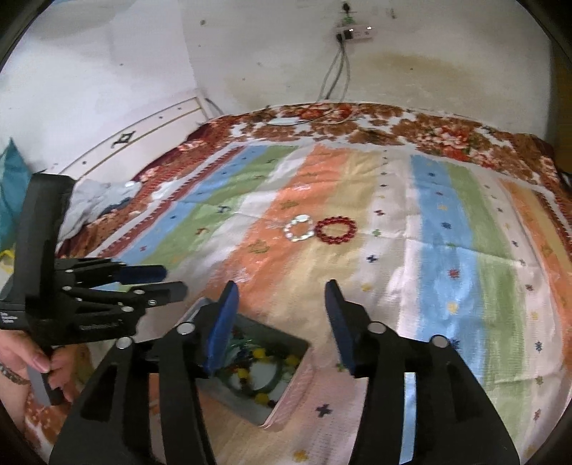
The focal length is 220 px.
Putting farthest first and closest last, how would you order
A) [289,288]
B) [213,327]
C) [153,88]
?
1. [153,88]
2. [289,288]
3. [213,327]

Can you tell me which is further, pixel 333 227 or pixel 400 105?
pixel 400 105

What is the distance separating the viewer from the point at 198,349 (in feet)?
0.23

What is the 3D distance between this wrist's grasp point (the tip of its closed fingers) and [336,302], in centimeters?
3.7

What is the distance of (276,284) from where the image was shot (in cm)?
31.8

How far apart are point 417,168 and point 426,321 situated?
1.494 feet

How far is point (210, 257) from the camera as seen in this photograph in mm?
377

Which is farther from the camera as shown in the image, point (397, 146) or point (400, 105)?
point (400, 105)

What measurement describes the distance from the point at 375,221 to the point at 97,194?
945 mm

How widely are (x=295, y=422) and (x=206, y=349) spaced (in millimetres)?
179

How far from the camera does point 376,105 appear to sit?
81.4 centimetres

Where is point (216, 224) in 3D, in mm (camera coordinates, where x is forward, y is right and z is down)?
(452, -146, -22)

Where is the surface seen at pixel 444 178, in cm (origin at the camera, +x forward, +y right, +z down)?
(46.8, 43.4, -15.2)

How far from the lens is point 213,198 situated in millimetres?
542

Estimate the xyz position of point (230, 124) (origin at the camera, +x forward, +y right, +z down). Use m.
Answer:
(1.033, -0.287, -0.578)

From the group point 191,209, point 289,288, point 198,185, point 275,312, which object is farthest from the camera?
point 198,185

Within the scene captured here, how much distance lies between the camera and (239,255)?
1.228 ft

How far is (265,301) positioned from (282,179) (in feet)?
1.15

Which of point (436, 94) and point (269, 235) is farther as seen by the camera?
point (436, 94)

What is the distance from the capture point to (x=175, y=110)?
1000mm

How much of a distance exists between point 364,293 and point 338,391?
0.14 meters

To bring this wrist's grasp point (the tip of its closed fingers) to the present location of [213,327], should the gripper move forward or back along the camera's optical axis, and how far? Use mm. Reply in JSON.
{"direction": "back", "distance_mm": 48}

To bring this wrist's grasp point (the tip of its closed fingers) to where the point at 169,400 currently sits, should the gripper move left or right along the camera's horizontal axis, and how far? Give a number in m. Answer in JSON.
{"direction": "left", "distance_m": 0.034}

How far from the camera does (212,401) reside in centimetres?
18.8

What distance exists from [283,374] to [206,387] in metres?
0.10

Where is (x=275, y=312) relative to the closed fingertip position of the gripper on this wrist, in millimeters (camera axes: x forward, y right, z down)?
(152, -14, 67)

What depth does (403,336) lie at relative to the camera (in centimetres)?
21.7
